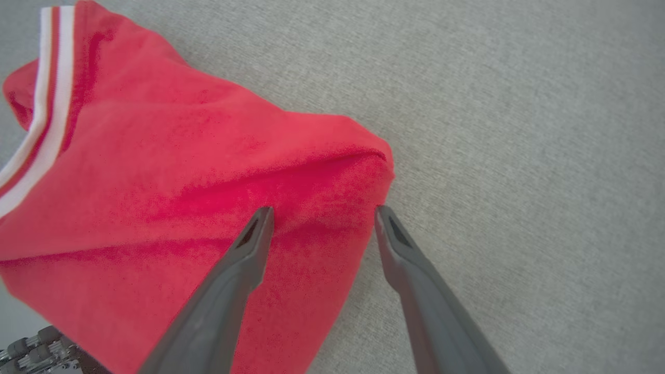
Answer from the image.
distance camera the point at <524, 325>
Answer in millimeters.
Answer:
125
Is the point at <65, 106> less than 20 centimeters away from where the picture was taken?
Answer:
Yep.
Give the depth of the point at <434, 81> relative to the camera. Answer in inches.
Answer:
5.7
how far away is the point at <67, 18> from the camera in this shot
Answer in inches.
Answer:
4.9
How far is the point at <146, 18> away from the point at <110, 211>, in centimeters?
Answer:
13.3
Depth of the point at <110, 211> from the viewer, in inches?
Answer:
4.3
